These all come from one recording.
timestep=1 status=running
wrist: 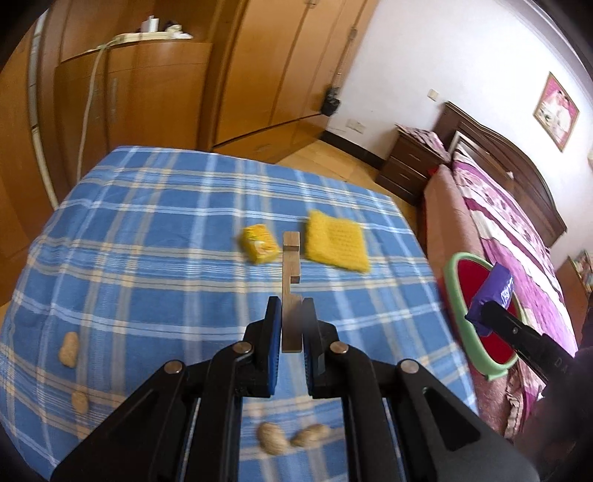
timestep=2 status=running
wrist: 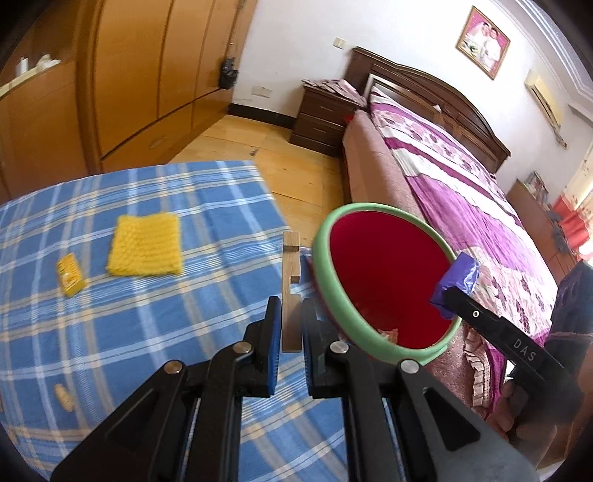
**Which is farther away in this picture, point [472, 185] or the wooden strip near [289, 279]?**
point [472, 185]

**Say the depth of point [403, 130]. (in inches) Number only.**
50.9

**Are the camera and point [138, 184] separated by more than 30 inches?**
no

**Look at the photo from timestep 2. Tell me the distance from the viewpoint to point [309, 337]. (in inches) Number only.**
3.2

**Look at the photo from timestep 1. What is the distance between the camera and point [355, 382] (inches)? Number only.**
2.2

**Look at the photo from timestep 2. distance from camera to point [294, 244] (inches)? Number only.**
5.6

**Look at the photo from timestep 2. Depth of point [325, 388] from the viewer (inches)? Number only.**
2.5

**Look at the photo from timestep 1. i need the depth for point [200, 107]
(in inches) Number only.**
26.1

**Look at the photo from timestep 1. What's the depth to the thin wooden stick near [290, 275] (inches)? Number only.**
5.3

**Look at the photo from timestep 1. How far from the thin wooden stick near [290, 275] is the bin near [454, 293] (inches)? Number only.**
10.8

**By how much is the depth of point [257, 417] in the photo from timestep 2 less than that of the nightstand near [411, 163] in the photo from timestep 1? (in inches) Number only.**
56.2

